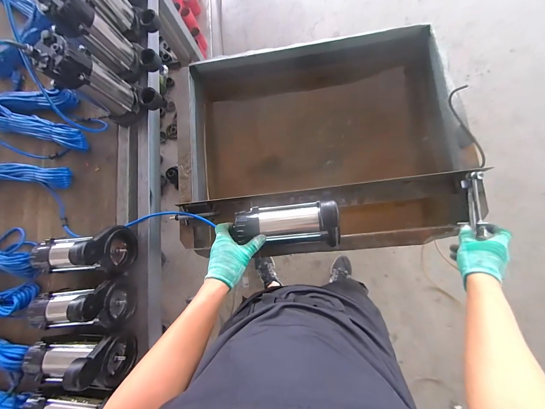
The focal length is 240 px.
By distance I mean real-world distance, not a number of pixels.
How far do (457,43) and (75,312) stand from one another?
6.876ft

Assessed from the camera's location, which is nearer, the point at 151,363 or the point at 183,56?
the point at 151,363

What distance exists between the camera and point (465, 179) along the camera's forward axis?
21.95 inches

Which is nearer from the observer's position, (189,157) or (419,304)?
(189,157)

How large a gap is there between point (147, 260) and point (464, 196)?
2.658 ft

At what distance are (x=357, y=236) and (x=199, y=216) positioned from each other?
405 mm

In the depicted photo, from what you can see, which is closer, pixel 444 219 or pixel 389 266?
pixel 444 219

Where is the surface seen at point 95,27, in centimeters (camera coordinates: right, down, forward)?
(-42.7, -42.6, 58.9)

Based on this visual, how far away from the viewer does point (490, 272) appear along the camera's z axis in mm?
433

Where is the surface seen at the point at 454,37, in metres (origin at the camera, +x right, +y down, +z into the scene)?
(1.103, -1.008, 1.456)

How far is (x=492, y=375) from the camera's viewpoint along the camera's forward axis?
33.5cm

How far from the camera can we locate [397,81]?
0.734 m

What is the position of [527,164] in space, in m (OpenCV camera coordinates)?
(1.411, -0.222, 1.329)

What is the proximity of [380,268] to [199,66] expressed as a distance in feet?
4.060

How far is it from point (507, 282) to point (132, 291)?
1.601 m

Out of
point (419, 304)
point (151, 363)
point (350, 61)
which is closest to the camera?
point (151, 363)

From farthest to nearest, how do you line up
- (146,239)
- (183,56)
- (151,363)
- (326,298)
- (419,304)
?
(419,304) → (183,56) → (146,239) → (326,298) → (151,363)

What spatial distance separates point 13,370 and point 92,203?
0.461 metres

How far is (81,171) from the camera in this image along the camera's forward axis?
0.734 m

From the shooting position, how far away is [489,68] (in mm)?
1356

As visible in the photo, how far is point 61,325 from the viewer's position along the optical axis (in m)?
0.612

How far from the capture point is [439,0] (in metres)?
1.428

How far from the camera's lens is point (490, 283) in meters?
0.422
